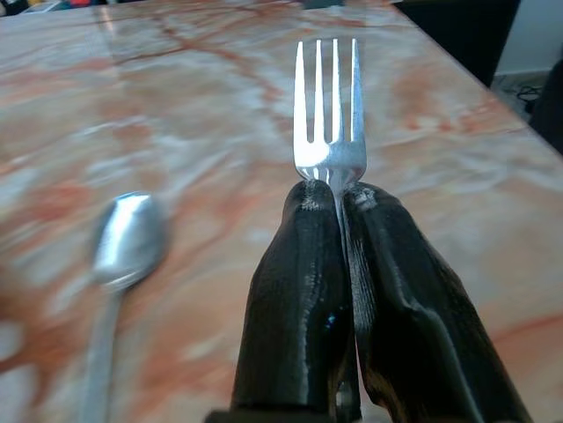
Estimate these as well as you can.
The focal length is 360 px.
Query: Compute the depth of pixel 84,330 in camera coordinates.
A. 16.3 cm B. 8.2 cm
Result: A.
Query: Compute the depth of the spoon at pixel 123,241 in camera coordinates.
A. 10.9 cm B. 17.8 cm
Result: B.
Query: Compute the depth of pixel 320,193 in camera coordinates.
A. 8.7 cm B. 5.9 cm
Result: A.
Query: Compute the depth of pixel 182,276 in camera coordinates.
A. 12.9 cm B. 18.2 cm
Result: B.
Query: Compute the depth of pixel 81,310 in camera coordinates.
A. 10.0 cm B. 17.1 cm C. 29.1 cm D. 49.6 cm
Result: B.
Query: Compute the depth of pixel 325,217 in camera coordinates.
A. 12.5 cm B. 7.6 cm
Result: B.
